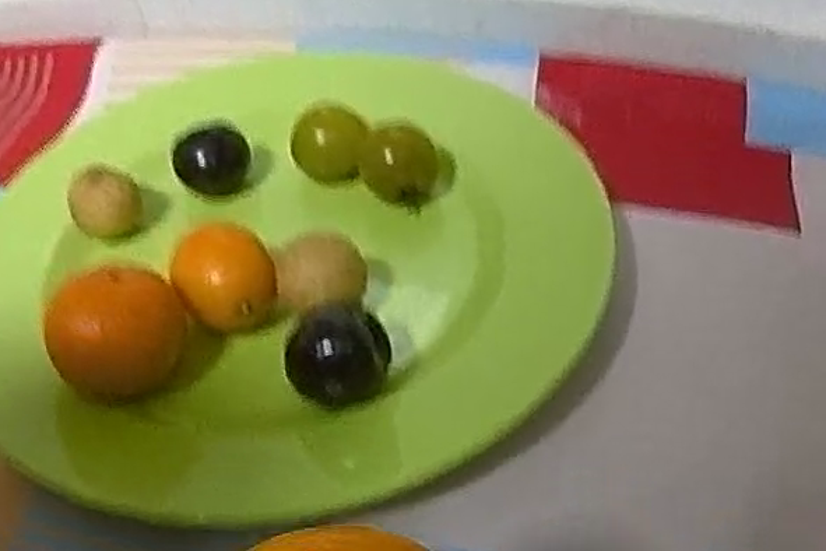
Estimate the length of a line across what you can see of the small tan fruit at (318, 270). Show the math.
Real size ≈ 2.6 cm
Edges: (277, 277), (365, 263)
Apparent size = sqrt((365 - 277)^2 + (277 - 263)^2) = 89 px
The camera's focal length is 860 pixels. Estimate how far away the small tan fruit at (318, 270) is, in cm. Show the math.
Distance = focal length * real size / apparent size = 860 * 2.6 / 89 = 25.1 cm
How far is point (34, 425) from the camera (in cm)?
23.3
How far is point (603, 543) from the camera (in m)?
0.207
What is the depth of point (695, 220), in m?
0.278
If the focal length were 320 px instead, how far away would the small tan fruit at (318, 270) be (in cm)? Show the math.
Distance = focal length * real size / apparent size = 320 * 2.6 / 89 = 9.3 cm
